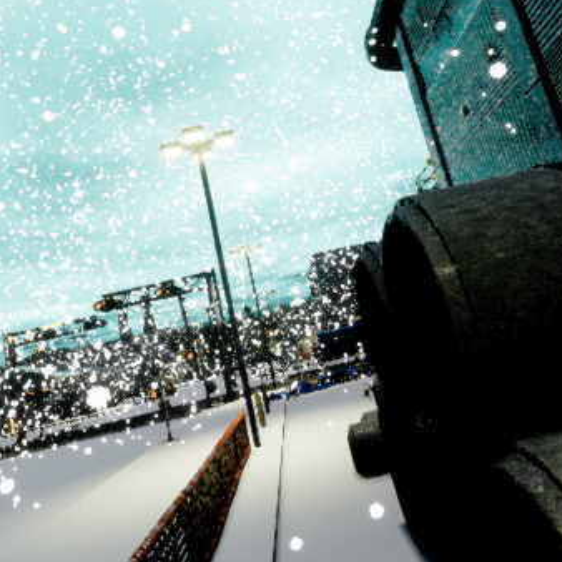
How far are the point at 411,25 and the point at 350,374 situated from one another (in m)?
21.0

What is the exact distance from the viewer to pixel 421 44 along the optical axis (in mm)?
19562

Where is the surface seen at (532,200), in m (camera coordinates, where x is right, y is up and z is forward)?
(1.74, 0.57, 3.60)

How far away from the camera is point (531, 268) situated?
10.9ft

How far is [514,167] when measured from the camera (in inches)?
593

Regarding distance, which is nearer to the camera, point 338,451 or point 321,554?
point 321,554

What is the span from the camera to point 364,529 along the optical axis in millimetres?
8189

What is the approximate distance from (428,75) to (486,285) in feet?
62.9

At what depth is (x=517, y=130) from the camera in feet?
46.9

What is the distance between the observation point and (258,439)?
16448mm

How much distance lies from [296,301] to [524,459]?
9737 mm

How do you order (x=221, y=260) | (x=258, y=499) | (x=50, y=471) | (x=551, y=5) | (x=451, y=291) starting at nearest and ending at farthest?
1. (x=451, y=291)
2. (x=258, y=499)
3. (x=551, y=5)
4. (x=221, y=260)
5. (x=50, y=471)

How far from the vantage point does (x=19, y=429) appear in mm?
45489

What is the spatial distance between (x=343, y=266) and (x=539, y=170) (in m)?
75.9

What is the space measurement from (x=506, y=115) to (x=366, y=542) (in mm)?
12097

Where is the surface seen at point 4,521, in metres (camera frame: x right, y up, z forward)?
(-7.75, -6.59, 16.01)

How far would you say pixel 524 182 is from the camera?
149 inches

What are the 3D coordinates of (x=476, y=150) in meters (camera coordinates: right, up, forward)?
(6.55, 4.44, 17.28)

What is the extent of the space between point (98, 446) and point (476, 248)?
3068 centimetres

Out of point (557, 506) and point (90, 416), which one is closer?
point (557, 506)

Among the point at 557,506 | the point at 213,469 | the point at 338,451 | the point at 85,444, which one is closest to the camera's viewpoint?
the point at 557,506

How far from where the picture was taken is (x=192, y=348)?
116 ft

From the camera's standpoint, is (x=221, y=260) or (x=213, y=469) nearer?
(x=213, y=469)
